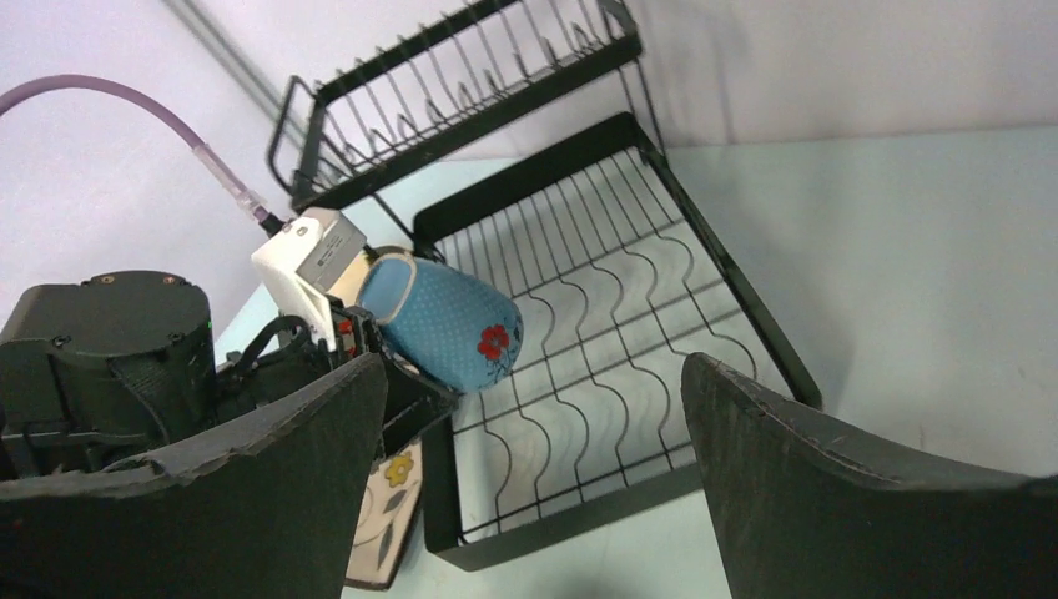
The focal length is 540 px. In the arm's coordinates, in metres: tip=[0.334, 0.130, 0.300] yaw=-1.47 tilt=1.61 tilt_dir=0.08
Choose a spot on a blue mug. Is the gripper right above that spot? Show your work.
Blue mug: pixel (449, 321)
Going straight down, the gripper lands at: (712, 593)
Gap right in the image ≈ -0.111 m
Gap up in the image ≈ 0.140 m
Image right, in the arm's axes = (cos(yaw), sin(yaw)) = (cos(-1.47), sin(-1.47)) = (0.101, -0.995)
Image up, in the arm's axes = (-sin(yaw), cos(yaw)) = (0.995, 0.101)
Move = gap right · image right + gap up · image up = -0.111 · (0.101, -0.995) + 0.140 · (0.995, 0.101) = (0.128, 0.125) m
New position = tip + move = (0.334, 0.130) + (0.128, 0.125) = (0.462, 0.255) m
Length of the move = √(0.128² + 0.125²) = 0.179 m
Lined up (within 0.02 m)? 0.179 ≥ 0.02, so no
